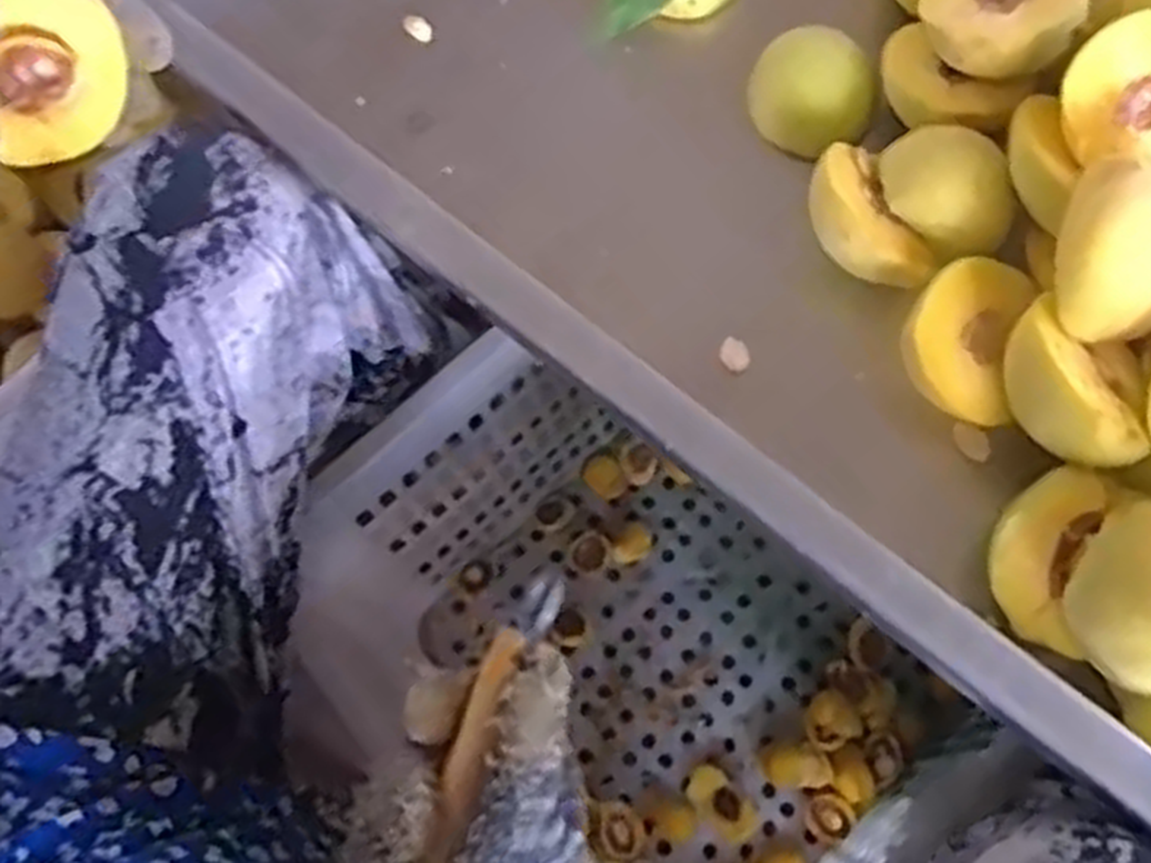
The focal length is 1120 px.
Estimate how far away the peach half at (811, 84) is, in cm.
50.3
